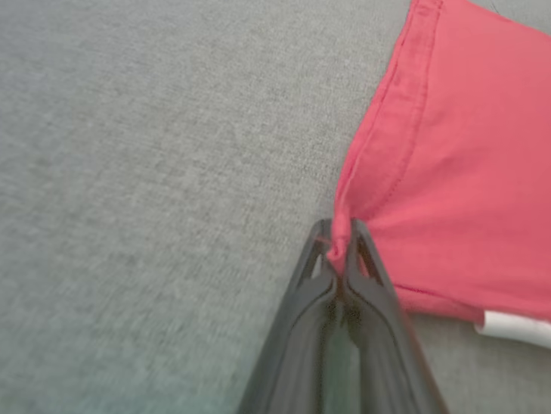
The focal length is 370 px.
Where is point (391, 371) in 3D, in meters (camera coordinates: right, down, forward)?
(0.019, 0.028, 0.061)

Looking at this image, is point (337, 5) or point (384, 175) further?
point (337, 5)

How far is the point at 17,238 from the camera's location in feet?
0.35

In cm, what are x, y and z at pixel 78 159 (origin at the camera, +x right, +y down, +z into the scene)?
(-5.9, -1.5, 12.2)

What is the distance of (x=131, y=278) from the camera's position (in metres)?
0.10

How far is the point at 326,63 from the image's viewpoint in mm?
173

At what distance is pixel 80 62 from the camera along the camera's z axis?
0.499 ft

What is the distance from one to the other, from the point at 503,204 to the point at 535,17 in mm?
494

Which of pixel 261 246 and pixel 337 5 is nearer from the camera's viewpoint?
pixel 261 246

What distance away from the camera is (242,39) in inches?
6.95

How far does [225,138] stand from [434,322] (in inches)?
3.57

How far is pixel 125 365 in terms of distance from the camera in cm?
9.0

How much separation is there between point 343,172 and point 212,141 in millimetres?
46

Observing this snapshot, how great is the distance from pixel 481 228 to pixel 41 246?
12.9 cm

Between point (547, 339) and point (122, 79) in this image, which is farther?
point (122, 79)

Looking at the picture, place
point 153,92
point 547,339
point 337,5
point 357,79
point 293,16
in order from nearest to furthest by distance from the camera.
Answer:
point 547,339
point 153,92
point 357,79
point 293,16
point 337,5

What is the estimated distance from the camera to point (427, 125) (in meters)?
0.15

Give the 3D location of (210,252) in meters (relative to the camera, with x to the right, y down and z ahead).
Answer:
(-0.018, 0.013, 0.107)

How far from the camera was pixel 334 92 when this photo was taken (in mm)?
157

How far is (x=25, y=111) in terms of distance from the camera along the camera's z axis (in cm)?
13.3

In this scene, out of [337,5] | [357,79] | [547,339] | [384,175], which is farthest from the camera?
[337,5]

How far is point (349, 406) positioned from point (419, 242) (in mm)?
51

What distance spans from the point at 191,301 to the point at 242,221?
27 mm
